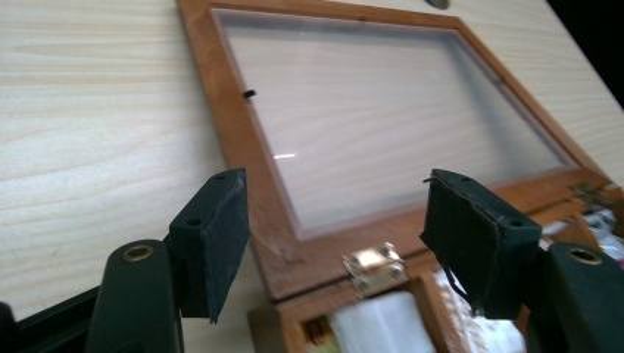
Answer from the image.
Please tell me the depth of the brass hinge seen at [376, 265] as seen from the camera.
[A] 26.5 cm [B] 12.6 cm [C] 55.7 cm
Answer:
B
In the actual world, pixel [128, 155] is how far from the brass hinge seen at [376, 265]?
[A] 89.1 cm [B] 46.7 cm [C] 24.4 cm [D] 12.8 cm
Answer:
D
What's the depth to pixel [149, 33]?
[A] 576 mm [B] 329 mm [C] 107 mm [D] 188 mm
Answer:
D
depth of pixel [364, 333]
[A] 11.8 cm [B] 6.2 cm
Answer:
A
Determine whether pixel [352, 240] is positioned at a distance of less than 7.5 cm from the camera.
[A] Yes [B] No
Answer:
B
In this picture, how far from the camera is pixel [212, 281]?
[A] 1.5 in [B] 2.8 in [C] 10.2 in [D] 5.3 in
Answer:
B
